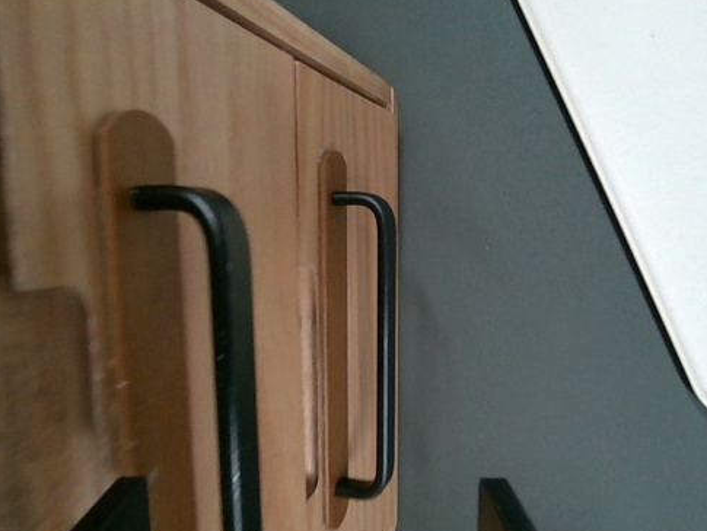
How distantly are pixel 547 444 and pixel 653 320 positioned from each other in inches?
4.40

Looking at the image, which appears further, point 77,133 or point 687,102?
point 687,102

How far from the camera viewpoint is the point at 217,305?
145 mm

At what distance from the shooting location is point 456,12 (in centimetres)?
39.1

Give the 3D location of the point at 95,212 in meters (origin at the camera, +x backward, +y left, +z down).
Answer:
(-0.147, 0.068, -0.014)

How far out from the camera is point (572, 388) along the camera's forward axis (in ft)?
1.264

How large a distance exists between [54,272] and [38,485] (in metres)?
0.051

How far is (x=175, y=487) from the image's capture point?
0.174 meters

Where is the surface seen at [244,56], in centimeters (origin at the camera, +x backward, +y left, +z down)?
(-21.9, 4.2, -8.0)

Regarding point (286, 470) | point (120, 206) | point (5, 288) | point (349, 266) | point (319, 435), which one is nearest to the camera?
point (5, 288)

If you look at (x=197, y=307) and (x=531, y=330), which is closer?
(x=197, y=307)

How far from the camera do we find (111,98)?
0.504ft

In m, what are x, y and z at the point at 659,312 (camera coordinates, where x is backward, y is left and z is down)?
(-0.363, -0.197, 0.031)

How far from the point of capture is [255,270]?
0.225 metres

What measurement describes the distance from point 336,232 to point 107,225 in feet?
0.517

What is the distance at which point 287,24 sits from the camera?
25.2 centimetres

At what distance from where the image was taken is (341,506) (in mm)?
313

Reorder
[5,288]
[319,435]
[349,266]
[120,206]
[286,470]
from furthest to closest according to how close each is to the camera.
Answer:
[349,266] → [319,435] → [286,470] → [120,206] → [5,288]

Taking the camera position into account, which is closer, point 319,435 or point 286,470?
point 286,470

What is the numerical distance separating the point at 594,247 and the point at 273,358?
0.240 m

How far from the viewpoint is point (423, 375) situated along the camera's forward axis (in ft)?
1.391

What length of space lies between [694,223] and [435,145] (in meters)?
0.172

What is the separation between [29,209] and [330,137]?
0.184m
